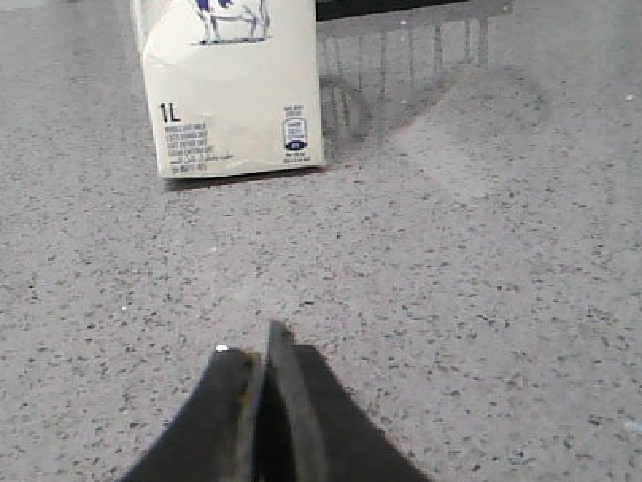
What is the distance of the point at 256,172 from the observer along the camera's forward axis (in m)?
0.339

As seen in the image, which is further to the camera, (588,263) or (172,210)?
(172,210)

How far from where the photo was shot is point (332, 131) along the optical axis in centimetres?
38.5

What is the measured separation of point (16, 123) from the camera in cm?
44.2

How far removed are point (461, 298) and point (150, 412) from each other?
103mm

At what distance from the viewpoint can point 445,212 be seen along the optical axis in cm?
30.3

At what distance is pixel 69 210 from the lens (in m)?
0.332

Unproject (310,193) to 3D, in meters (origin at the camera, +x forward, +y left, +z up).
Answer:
(0.327, 0.004, 0.020)

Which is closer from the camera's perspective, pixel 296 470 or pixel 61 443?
pixel 296 470

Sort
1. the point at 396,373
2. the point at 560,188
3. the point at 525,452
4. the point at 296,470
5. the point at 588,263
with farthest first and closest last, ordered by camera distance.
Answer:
the point at 560,188
the point at 588,263
the point at 396,373
the point at 525,452
the point at 296,470

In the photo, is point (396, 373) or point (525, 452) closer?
point (525, 452)

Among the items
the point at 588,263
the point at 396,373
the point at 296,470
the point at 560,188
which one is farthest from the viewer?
the point at 560,188

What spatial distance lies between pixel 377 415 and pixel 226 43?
0.169 meters

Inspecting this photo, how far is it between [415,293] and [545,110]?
0.170 meters

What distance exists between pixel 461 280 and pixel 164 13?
6.07 inches

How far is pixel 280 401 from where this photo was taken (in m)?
0.102

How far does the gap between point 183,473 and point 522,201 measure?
0.247 metres

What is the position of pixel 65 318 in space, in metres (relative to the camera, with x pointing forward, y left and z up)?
(0.259, 0.086, -0.026)

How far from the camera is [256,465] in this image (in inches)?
3.84

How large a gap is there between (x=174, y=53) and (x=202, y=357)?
0.135 m

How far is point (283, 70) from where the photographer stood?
31.7 cm

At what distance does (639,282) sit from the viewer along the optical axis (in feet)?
0.829

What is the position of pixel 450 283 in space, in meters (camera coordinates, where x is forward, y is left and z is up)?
(0.260, -0.042, -0.014)
